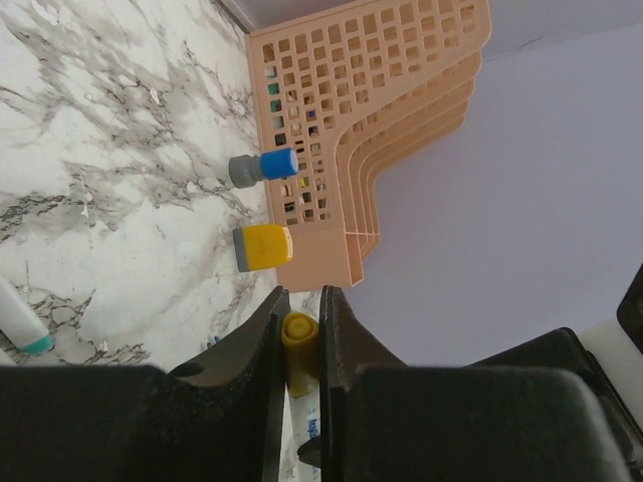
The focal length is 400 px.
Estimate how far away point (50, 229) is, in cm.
19.5
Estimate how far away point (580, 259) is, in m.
0.693
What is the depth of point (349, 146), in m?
0.527
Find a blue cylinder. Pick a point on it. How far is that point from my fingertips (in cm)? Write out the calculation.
Where the fingertips would meet: pixel (305, 295), depth ≈ 14.9 cm
Blue cylinder: pixel (277, 163), depth ≈ 37.9 cm
Ahead = object depth - fingertip depth = 37.9 - 14.9 = 23.0 cm
Right of the fingertips ≈ -3.8 cm
Down from the fingertips ≈ -9.8 cm
Distance = √(ahead² + right² + down²) = √(23.0² + (-3.8)² + (-9.8)²) = 25.3 cm
